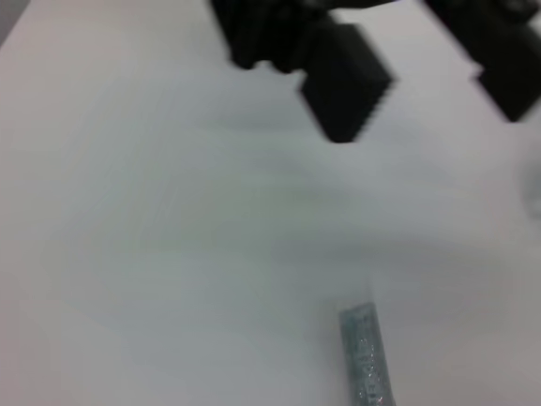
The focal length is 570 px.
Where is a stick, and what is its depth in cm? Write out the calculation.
Location: (370, 385)
Edges: (347, 381), (388, 374)
Apparent size = sqrt((388 - 347)^2 + (381 - 374)^2) = 42 px
Real size ≈ 1.6 cm
Depth = focal length * real size / apparent size = 570 * 1.6 / 42 = 21.7 cm
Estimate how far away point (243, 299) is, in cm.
24.7
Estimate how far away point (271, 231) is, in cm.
27.5
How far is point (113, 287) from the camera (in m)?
0.25
